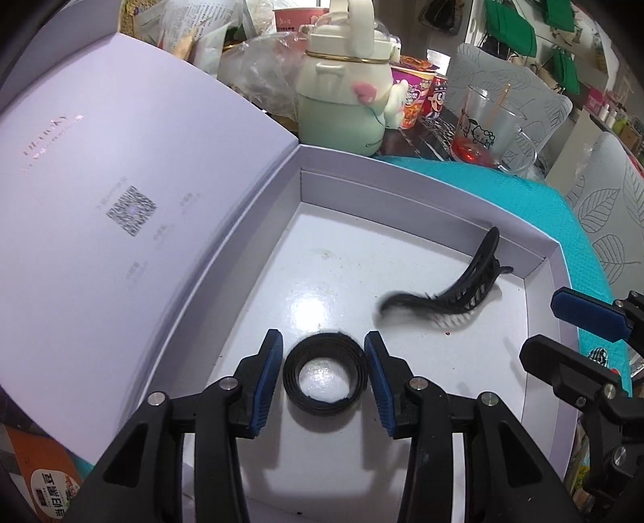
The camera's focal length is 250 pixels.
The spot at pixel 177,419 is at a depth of 6.1cm.
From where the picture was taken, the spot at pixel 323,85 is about 16.8cm away.
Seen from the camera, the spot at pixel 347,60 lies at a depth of 14.9cm.
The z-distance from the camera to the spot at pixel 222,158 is 11.5cm.
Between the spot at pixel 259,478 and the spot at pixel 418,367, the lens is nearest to the spot at pixel 259,478.
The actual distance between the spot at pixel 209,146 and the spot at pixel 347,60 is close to 14.2cm.
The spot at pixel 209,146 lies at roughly 11.1cm from the camera.
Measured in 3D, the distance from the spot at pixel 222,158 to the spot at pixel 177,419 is 12.2cm.
